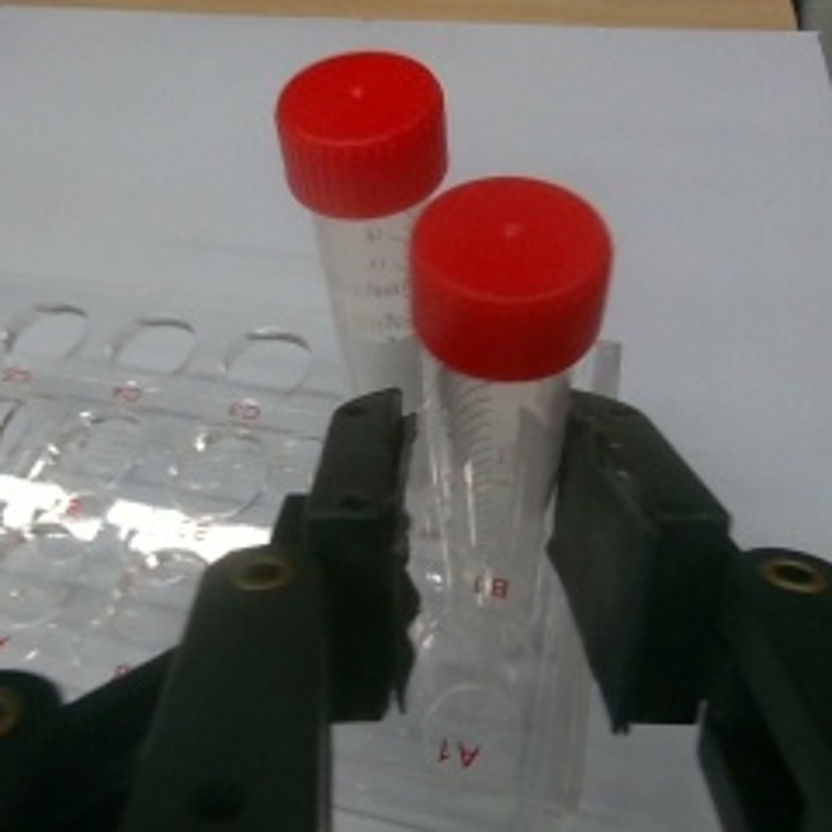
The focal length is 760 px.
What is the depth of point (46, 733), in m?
0.056
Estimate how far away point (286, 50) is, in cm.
34.4
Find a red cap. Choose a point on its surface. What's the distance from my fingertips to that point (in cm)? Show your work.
Where the fingertips would meet: at (467, 459), depth ≈ 11.2 cm
Red cap: at (362, 105), depth ≈ 8.9 cm
Ahead = object depth - fingertip depth = 8.9 - 11.2 = -2.3 cm
Right of the fingertips ≈ -1.4 cm
Down from the fingertips ≈ -4.3 cm
Total distance = sqrt(ahead^2 + right^2 + down^2) = sqrt((-2.3)^2 + (-1.4)^2 + (-4.3)^2) = 5.1 cm
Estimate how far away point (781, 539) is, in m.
0.188
